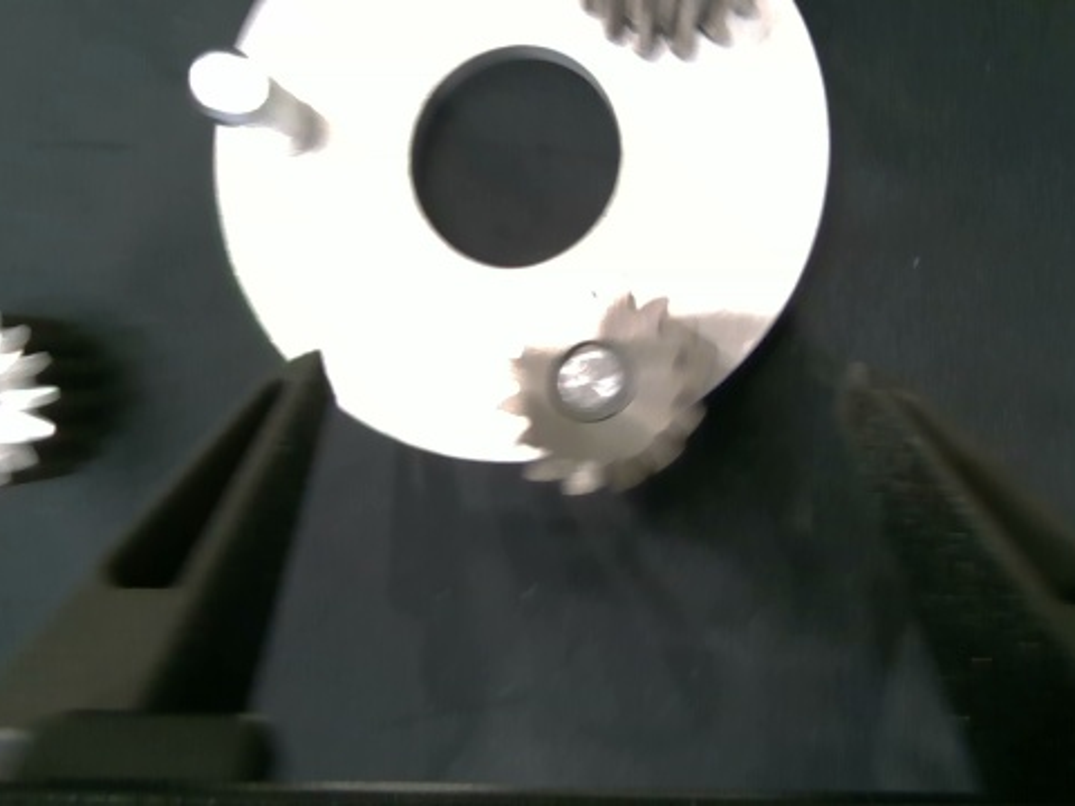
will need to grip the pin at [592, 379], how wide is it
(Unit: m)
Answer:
0.015 meters
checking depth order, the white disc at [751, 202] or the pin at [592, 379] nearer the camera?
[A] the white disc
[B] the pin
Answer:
B
